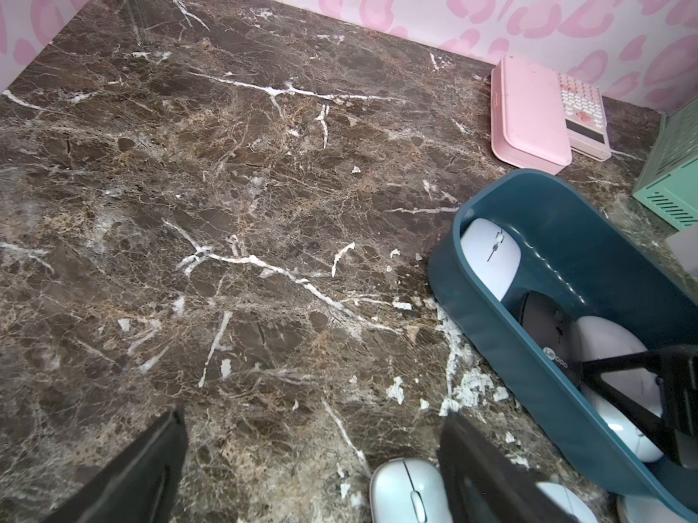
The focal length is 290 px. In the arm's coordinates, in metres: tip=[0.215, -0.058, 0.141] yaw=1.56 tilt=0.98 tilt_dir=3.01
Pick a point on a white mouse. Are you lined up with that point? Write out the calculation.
White mouse: at (490, 247)
Spot straight below the gripper: (277, 430)
Offset right in the image ≈ 0.187 m
Offset up in the image ≈ 0.138 m
Image right, in the arm's axes = (cos(yaw), sin(yaw)) = (cos(1.56), sin(1.56)) = (0.011, 1.000)
Image up, in the arm's axes = (-sin(yaw), cos(yaw)) = (-1.000, 0.011)
Move = offset right · image right + offset up · image up = 0.187 · (0.011, 1.000) + 0.138 · (-1.000, 0.011) = (-0.136, 0.189) m
Goal = tip + move = (0.215, -0.058) + (-0.136, 0.189) = (0.079, 0.131) m
Length of the move = √((-0.136)² + 0.189²) = 0.233 m
Lined up (within 0.02 m)? 0.233 ≥ 0.02, so no
